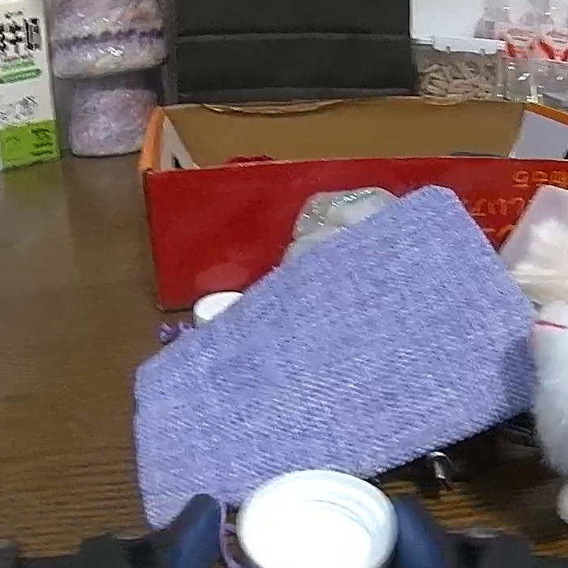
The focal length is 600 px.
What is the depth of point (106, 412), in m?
0.224
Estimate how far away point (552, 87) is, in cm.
64.0
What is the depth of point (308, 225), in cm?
25.6
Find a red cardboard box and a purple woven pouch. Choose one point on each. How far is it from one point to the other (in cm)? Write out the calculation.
Red cardboard box: pixel (231, 227), depth ≈ 26.7 cm
Purple woven pouch: pixel (340, 376), depth ≈ 19.3 cm
Offset in the image plane ≈ 8.0 cm
Depth offset = 26.7 - 19.3 = 7.4 cm
Straight-line distance = √(offset in the image plane² + depth offset²) = √(8.0² + 7.4²) = 10.9 cm
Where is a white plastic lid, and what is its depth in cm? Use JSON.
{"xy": [315, 540], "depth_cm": 14.7}
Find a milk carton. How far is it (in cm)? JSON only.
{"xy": [17, 75], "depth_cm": 56.2}
